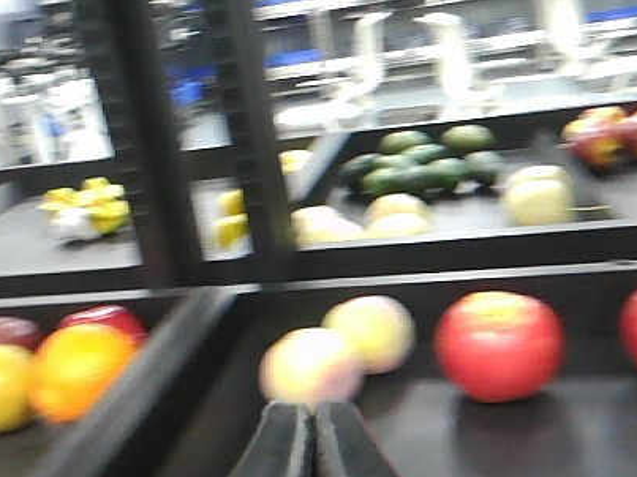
The z-distance from the camera to point (438,195) is 129.7 cm.
Seen from the camera, point (119,275) lies at a depth of 98.1 cm.
Comparing point (201,394) and point (389,240), the more distant object is point (389,240).
From the viewpoint of this photo, point (429,398) is 70.4 cm away.
The photo places point (568,245) at a depth of 85.9 cm.
The scene depth at point (577,188) is 111.5 cm.
